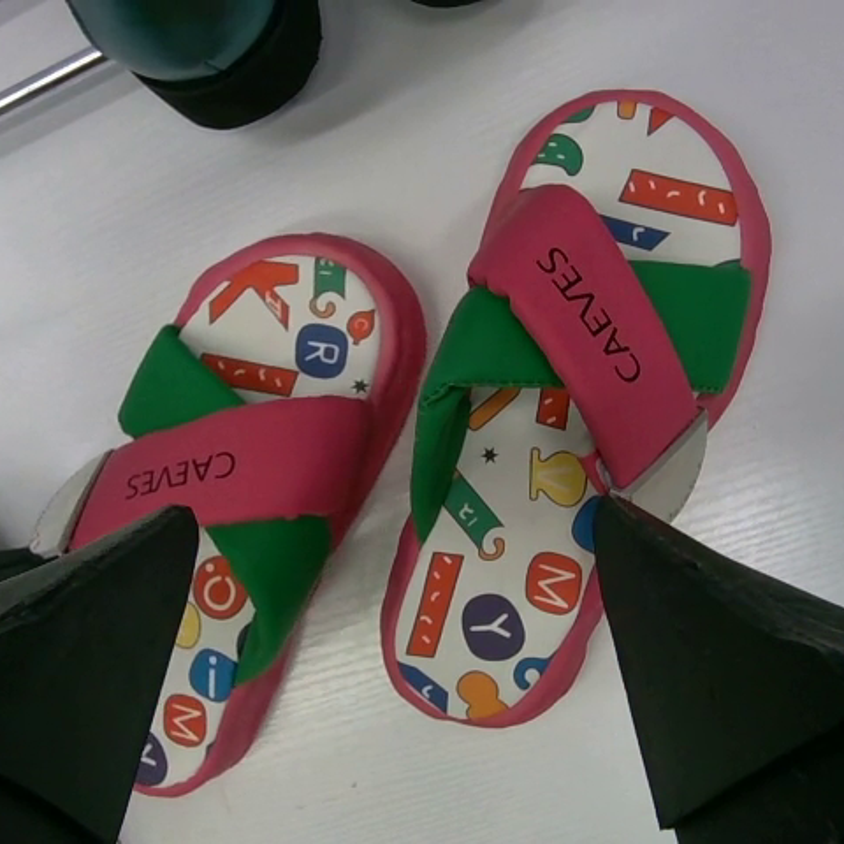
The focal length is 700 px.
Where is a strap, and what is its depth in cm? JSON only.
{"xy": [551, 255], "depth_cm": 20.7}
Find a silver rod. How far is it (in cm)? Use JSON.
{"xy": [36, 87], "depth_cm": 32.0}
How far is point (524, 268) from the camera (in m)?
0.207
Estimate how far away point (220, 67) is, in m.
0.241
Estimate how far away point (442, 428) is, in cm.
22.9
